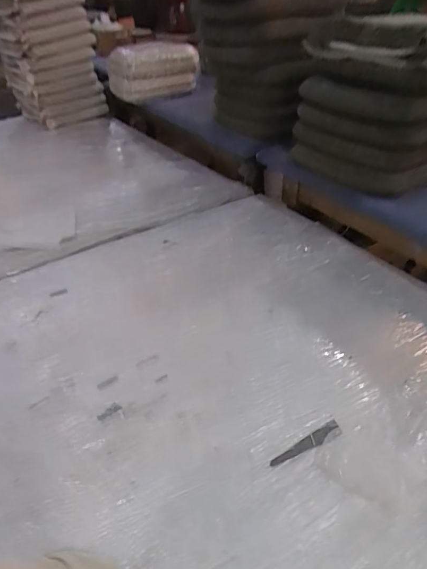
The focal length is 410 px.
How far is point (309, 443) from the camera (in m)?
0.74
